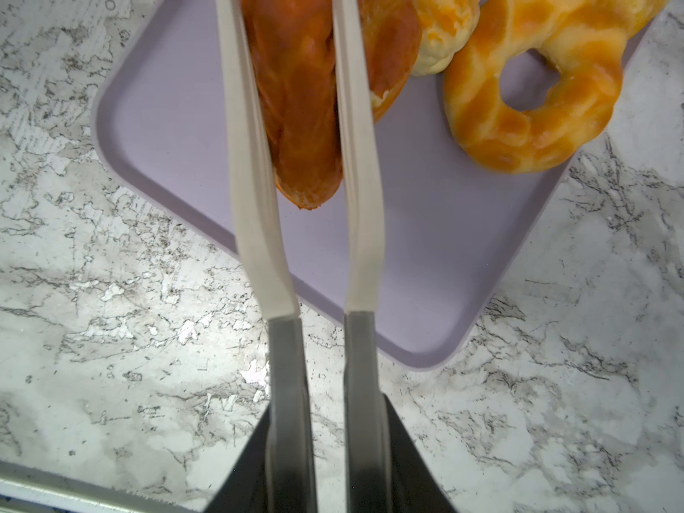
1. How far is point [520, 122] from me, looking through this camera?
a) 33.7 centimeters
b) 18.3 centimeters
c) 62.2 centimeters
b
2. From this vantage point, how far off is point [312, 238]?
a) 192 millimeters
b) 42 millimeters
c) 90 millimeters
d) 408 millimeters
a
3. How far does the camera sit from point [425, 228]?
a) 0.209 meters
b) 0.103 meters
a
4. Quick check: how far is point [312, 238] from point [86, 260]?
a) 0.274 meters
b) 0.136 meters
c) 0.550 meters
b
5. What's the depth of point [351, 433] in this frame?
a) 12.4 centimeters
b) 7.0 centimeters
b
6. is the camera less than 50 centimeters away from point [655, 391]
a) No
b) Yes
b
